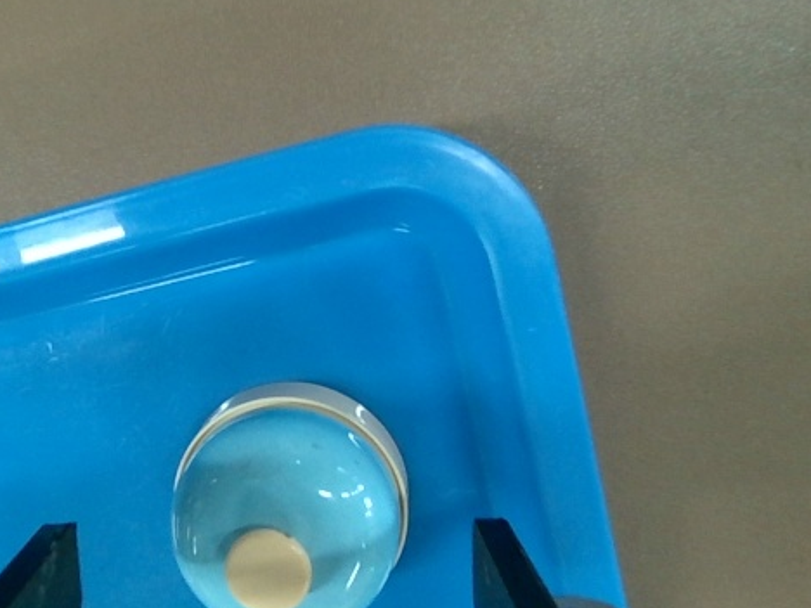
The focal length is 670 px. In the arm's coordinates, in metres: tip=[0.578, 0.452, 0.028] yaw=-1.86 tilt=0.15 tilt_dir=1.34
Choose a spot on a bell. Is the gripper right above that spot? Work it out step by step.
Bell: at (290, 510)
Where the gripper would land: (275, 532)
Offset right in the picture ≈ 0.005 m
Offset up in the picture ≈ 0.010 m
Picture right, in the arm's axes = (cos(yaw), sin(yaw)) = (cos(-1.86), sin(-1.86)) = (-0.285, -0.958)
Picture up, in the arm's axes = (-sin(yaw), cos(yaw)) = (0.958, -0.285)
Move = offset right * picture right + offset up * picture up = 0.005 * (-0.285, -0.958) + 0.010 * (0.958, -0.285) = (0.008, -0.008) m
Goal = tip + move = (0.578, 0.452) + (0.008, -0.008) = (0.586, 0.444) m
Length of the move = sqrt(0.008^2 + (-0.008)^2) = 0.011 m
Lined up (within 0.02 m)? 0.011 < 0.02, so yes
